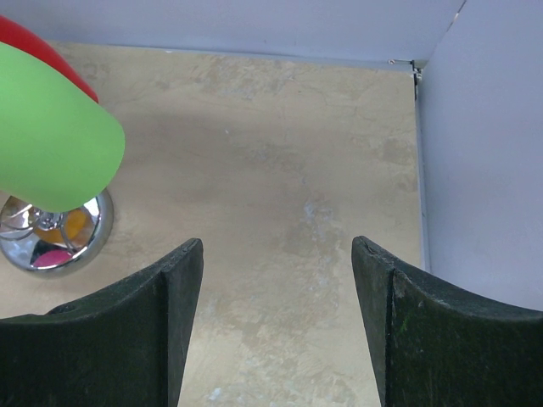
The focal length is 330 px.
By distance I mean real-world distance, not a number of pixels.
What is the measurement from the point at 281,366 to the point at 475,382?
379mm

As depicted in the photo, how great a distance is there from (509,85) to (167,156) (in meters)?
0.44

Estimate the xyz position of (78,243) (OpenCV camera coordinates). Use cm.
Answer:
(-25.8, 4.7, 42.9)

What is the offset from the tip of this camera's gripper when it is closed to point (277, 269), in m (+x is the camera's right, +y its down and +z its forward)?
(0.001, 0.065, 0.291)

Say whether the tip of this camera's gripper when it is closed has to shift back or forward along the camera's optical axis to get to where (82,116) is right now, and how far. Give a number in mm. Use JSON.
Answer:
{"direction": "forward", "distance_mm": 49}

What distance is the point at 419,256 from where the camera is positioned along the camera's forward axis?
0.45 metres

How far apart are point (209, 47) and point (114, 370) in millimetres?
591

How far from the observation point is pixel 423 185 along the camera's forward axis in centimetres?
49.3

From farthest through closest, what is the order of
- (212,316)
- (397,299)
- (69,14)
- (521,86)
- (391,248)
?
(69,14) > (391,248) > (212,316) > (521,86) > (397,299)

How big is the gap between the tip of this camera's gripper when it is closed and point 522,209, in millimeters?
292

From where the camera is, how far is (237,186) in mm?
477

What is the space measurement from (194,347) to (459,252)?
0.35 m

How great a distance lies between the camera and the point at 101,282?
0.43 meters

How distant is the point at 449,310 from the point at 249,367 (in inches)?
15.07

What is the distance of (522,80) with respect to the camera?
333mm

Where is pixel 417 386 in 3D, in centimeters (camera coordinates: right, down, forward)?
(3.5, 4.4, 8.1)

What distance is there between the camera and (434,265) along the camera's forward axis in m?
0.46

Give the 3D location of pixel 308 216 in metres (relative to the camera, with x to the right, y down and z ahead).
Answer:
(0.043, 0.012, 0.464)

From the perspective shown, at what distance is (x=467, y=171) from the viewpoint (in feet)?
1.36

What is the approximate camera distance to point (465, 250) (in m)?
0.40

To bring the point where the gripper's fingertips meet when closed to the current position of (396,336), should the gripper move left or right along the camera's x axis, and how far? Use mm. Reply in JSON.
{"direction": "right", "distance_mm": 35}

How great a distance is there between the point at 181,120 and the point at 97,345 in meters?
0.49

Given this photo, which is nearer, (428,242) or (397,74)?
(428,242)

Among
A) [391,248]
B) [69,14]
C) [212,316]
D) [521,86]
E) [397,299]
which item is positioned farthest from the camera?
[69,14]

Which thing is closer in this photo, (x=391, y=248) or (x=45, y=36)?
(x=391, y=248)

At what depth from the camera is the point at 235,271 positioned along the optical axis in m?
0.44
